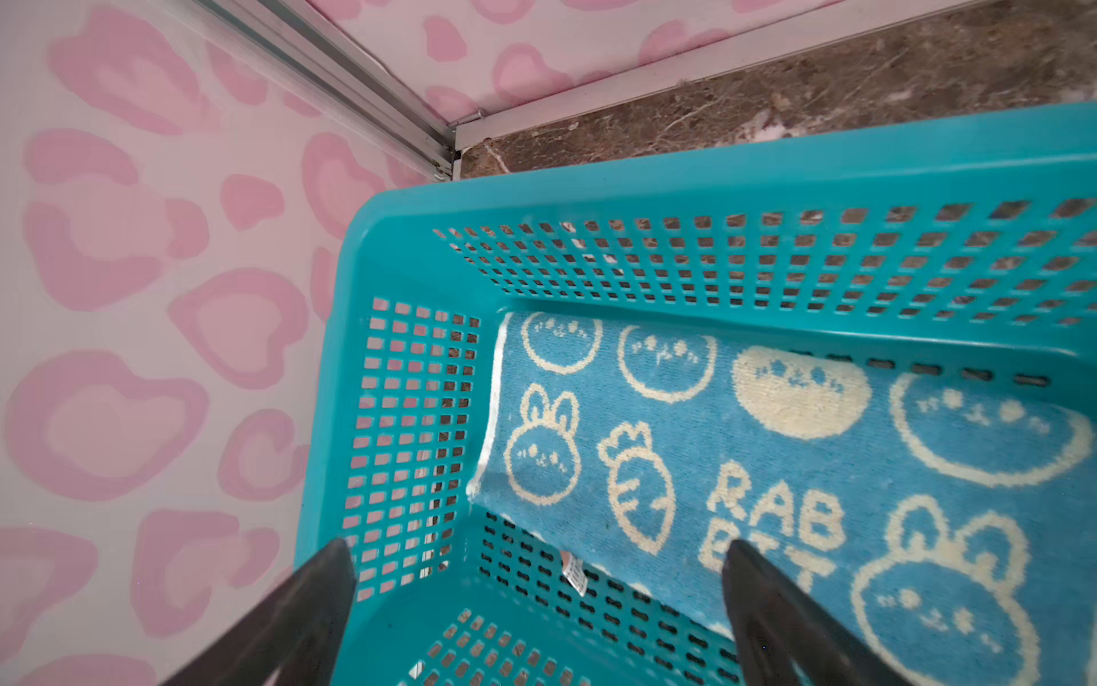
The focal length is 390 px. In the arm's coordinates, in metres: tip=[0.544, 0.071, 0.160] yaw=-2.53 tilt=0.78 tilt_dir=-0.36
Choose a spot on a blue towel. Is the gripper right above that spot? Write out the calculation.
Blue towel: pixel (912, 489)
Where the gripper would land: (649, 476)
Error right in the image ≈ 0.105 m
Error up in the image ≈ 0.003 m
Image right, in the arm's axes = (cos(yaw), sin(yaw)) = (cos(-2.53), sin(-2.53)) = (-0.819, -0.574)
Image up, in the arm's axes = (-sin(yaw), cos(yaw)) = (0.574, -0.819)
Move = error right × image right + error up × image up = 0.105 × (-0.819, -0.574) + 0.003 × (0.574, -0.819) = (-0.084, -0.063) m
New position = tip + move = (0.544, 0.071) + (-0.084, -0.063) = (0.460, 0.008) m
Distance to move = √((-0.084)² + (-0.063)²) = 0.105 m
Lined up (within 0.02 m)? 0.105 ≥ 0.02, so no
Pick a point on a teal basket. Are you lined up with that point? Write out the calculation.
Teal basket: pixel (897, 248)
Where the gripper would land: (649, 476)
Error right in the image ≈ 0.095 m
Error up in the image ≈ 0.082 m
Image right, in the arm's axes = (cos(yaw), sin(yaw)) = (cos(-2.53), sin(-2.53)) = (-0.819, -0.574)
Image up, in the arm's axes = (-sin(yaw), cos(yaw)) = (0.574, -0.819)
Move = error right × image right + error up × image up = 0.095 × (-0.819, -0.574) + 0.082 × (0.574, -0.819) = (-0.031, -0.122) m
New position = tip + move = (0.544, 0.071) + (-0.031, -0.122) = (0.513, -0.051) m
Distance to move = √((-0.031)² + (-0.122)²) = 0.126 m
Lined up (within 0.02 m)? 0.126 ≥ 0.02, so no
